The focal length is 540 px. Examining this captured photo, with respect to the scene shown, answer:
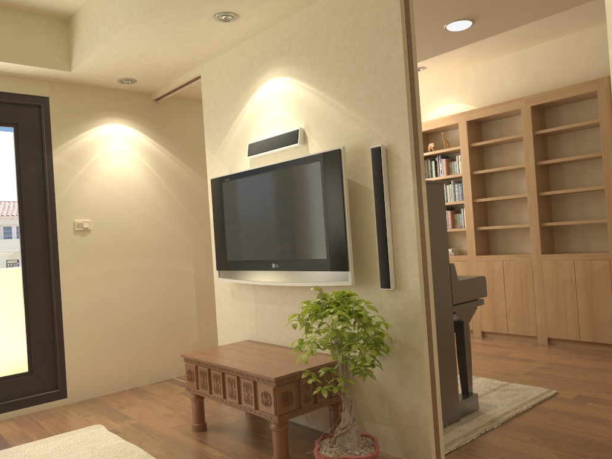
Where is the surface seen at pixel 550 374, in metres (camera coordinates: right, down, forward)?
(1.91, 1.14, 4.20)

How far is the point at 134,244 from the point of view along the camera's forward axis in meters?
4.71

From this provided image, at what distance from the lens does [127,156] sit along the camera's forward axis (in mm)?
4716

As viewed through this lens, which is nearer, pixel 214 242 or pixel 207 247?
pixel 214 242

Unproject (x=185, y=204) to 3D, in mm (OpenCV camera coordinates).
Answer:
(-1136, -237, 5064)

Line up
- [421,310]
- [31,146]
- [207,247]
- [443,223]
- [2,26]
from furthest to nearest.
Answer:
[207,247], [31,146], [2,26], [443,223], [421,310]

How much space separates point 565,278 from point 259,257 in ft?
10.4

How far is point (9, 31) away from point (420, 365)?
364cm

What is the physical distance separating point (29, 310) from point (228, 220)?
1778 millimetres

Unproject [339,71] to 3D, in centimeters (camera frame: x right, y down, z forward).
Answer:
(19, -90, 307)

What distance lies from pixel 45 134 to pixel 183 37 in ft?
4.99

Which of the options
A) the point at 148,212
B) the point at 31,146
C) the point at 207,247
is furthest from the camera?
the point at 207,247

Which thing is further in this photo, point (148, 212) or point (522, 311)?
point (522, 311)

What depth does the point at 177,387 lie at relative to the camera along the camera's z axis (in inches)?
180

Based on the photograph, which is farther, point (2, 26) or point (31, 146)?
point (31, 146)

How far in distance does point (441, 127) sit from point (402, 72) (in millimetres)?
3465

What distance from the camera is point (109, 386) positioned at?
4.50 meters

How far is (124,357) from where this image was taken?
15.1 feet

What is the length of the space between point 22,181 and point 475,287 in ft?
11.4

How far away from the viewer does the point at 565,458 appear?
2.71 meters

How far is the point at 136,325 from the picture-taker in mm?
4684

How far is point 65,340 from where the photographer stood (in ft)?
14.1

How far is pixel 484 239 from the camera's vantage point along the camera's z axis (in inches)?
232
